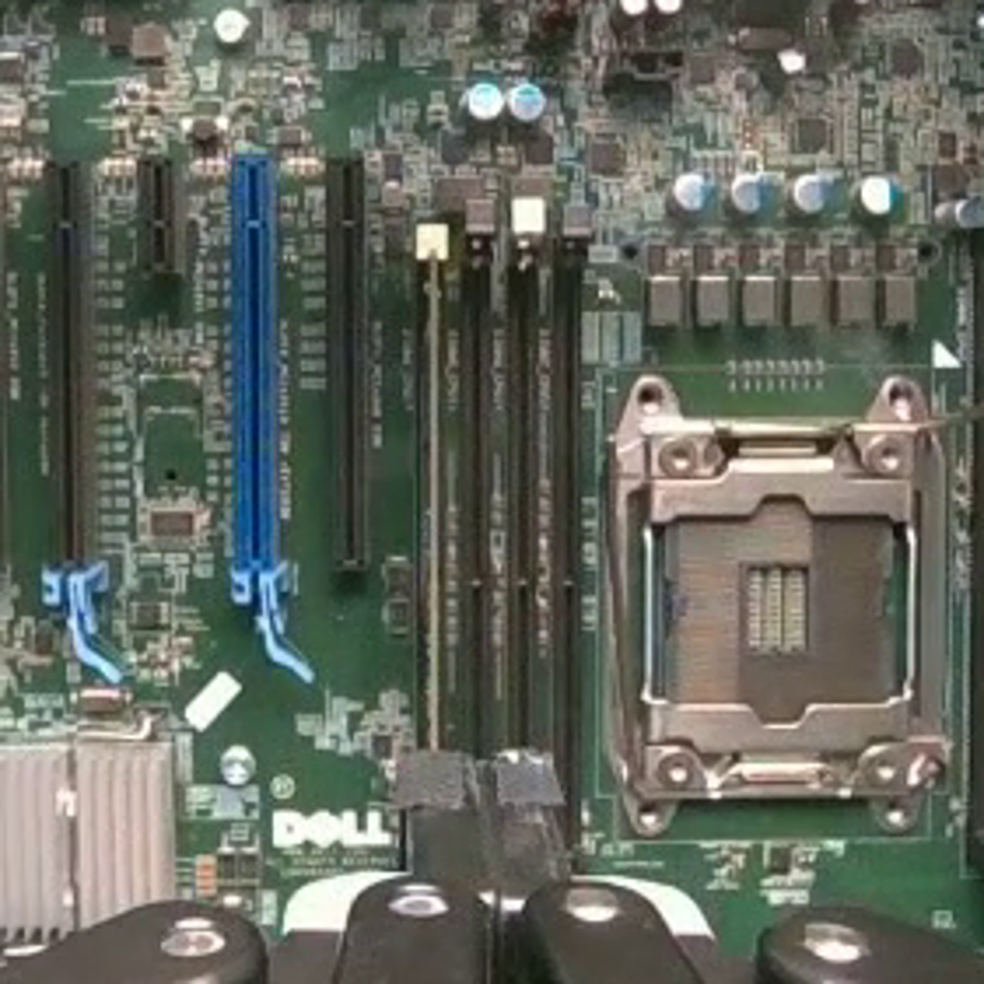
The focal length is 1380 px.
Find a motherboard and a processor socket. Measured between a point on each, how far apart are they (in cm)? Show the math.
Motherboard: pixel (639, 383), depth: about 30.7 cm
Processor socket: pixel (779, 548), depth: about 30.6 cm
Gap in the image plane: about 4.8 cm
Depth gap = 30.7 - 30.6 = 0.1 cm
Straight-line distance = sqrt(gap in the image plane^2 + depth gap^2) = sqrt(4.8^2 + 0.1^2) = 4.8 cm
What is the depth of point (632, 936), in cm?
10.6
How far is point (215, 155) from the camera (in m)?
0.308
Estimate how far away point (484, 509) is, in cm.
30.5
